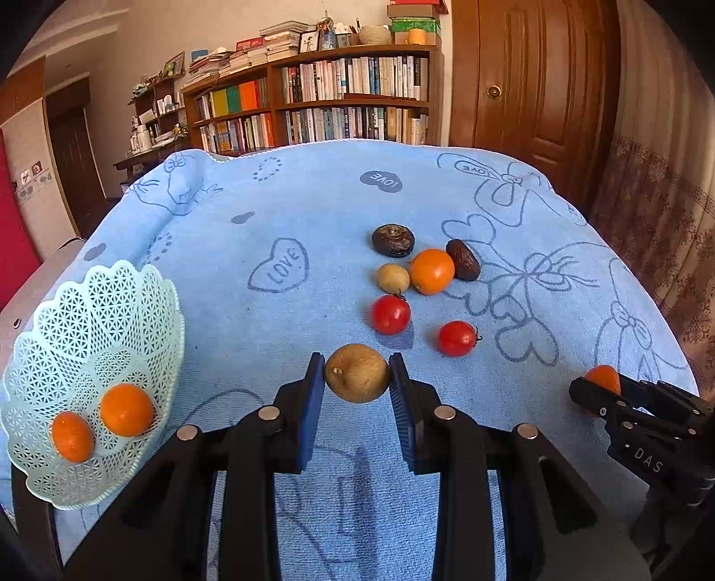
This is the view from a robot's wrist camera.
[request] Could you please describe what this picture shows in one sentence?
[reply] A black two-jawed gripper works over a cloth-covered surface with various small fruits and a lattice basket, while a second gripper is visible at the right and bookshelves stand in the background.
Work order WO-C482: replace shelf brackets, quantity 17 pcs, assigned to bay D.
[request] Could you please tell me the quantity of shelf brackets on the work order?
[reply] 17 pcs
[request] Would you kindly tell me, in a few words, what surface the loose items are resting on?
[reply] A blue cloth with printed designs
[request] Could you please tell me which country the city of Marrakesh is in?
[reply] Morocco
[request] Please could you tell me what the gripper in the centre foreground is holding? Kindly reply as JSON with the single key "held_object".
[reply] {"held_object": "round tan fruit-like object"}
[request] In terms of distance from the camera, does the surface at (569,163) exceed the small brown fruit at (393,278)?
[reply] Yes.
